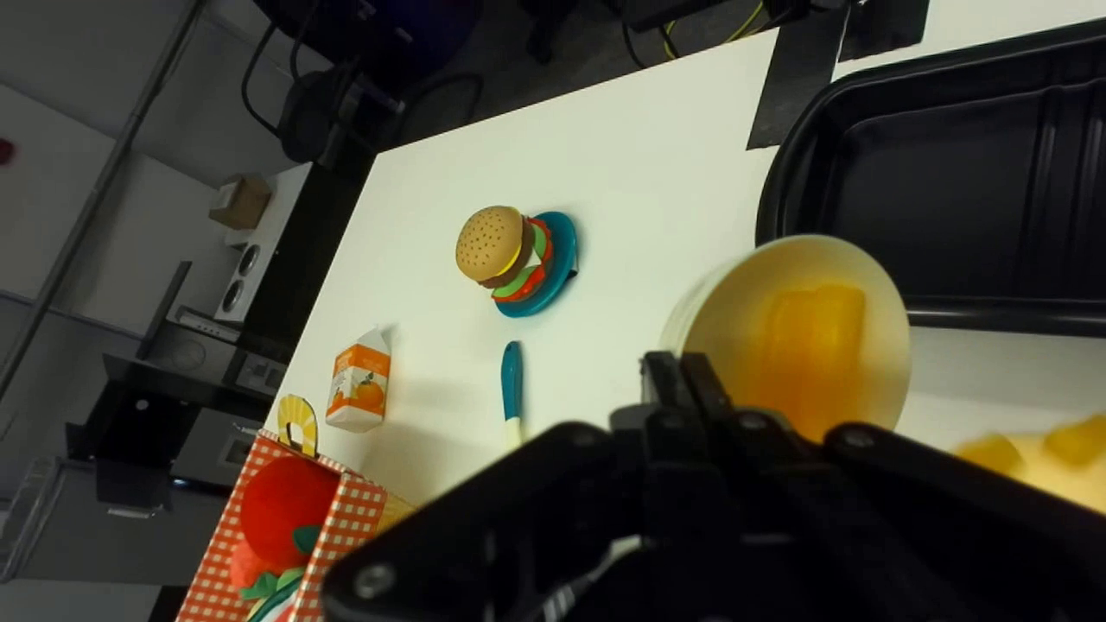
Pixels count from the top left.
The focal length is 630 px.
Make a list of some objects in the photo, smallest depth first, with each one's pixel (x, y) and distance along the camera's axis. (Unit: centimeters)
1. black tray: [975, 177], 32.7 cm
2. cardboard box: [360, 509], 44.4 cm
3. red toy tomato: [288, 494], 47.6 cm
4. toy hamburger: [510, 253], 49.5 cm
5. teal handled utensil: [511, 368], 50.0 cm
6. teal plate: [563, 236], 52.1 cm
7. orange juice carton: [358, 391], 60.3 cm
8. cardboard box: [239, 203], 232.1 cm

